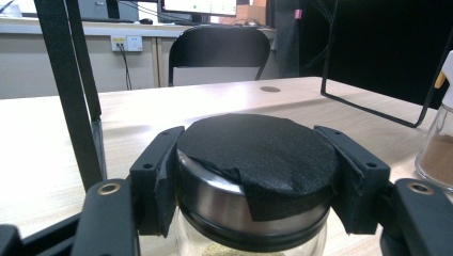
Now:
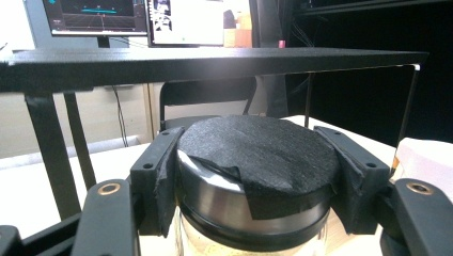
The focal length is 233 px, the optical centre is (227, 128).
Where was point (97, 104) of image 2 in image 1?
[106, 68]
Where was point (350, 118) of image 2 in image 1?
hidden
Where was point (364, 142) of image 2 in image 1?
[386, 100]
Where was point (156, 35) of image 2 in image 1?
[167, 1]
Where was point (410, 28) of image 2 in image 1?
out of view
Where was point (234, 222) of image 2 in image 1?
moved
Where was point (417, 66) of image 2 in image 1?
out of view
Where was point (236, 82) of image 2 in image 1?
[249, 46]
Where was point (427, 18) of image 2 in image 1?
out of view
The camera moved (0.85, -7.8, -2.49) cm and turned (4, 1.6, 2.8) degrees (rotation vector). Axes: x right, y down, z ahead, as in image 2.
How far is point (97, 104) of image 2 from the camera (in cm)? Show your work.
In image 1: (106, 68)
Lens distortion: small
Without the rotation = (106, 68) rotated by (-4, -1.6, -2.8) degrees = (97, 90)
Shift in y = 90 - 104 = -14 px
Pixels from centre = 90 - 128 = -38 px
Depth = (focal length · move down - pixels from centre · move ahead) / shift = (233 · (-7.8) - (-38) · (-2.49)) / (-14) = (-1817.4 - 94.62) / (-14) = -1912.02 / (-14) = 136.6 cm
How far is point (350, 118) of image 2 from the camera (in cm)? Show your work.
In image 1: hidden, so can't triangulate
Depth by eye ≈ 141.6 cm
